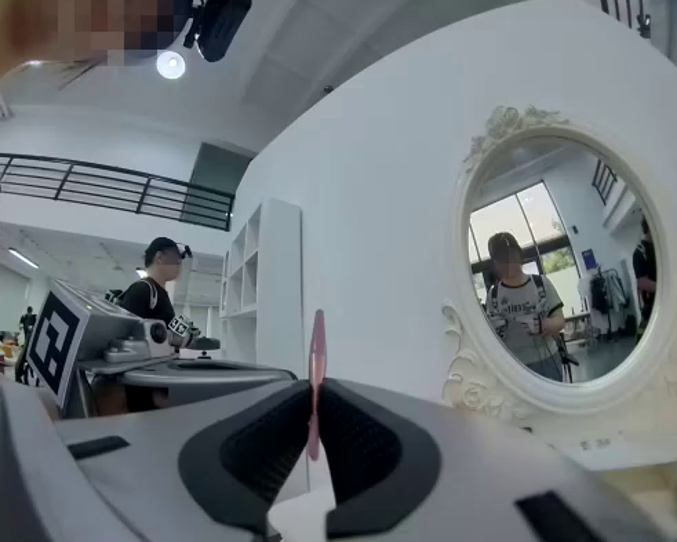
Query: So how far away from us is the spot at pixel (403, 382) in this picture?
Result: roughly 0.574 m
Query: Tell me the distance between the spot at pixel (452, 293) and the spot at pixel (273, 153).
Result: roughly 2.247 m
Query: What's the depth of the spot at pixel (269, 170) in this frame?
Result: roughly 1.987 m
Query: How far is the spot at pixel (229, 167) from me, looking through this camera?
Result: roughly 3.700 m
Query: How far is the spot at pixel (280, 283) beyond the spot at pixel (426, 206) as seen from the camera?
Result: roughly 0.426 m
